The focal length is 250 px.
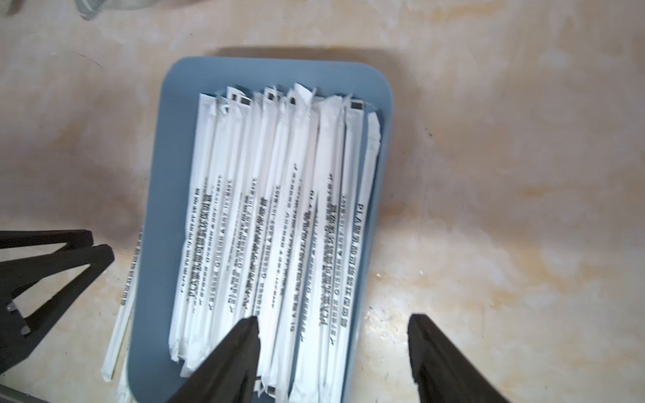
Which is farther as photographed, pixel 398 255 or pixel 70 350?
pixel 70 350

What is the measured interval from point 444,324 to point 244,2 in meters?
0.320

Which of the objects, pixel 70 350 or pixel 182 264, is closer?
pixel 182 264

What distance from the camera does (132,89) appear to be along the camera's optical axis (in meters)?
0.275

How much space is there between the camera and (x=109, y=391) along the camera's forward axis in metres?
0.275

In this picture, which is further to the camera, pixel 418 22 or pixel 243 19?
pixel 243 19

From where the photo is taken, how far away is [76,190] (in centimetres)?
29.4

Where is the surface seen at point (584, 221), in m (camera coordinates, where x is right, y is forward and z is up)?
(0.179, 0.162, -0.013)

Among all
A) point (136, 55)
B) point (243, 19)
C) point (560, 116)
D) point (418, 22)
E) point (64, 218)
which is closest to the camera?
point (560, 116)

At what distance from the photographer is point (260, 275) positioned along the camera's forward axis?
21.7cm

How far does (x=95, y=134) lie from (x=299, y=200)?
26.3 centimetres

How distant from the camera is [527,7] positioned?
0.175 meters

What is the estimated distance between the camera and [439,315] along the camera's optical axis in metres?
0.186

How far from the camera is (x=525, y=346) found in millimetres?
171

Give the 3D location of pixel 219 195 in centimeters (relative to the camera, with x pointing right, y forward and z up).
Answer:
(-9.5, 23.1, 0.5)

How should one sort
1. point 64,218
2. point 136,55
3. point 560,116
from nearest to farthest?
point 560,116 → point 136,55 → point 64,218

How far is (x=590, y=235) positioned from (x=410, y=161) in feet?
0.417

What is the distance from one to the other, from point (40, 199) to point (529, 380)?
20.56 inches

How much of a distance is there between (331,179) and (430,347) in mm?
137

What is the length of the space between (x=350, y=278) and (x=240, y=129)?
0.156 metres

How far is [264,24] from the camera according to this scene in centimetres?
23.2

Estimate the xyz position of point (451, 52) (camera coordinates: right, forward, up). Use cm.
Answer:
(10.2, 18.8, 10.9)

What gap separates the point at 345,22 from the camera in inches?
8.32
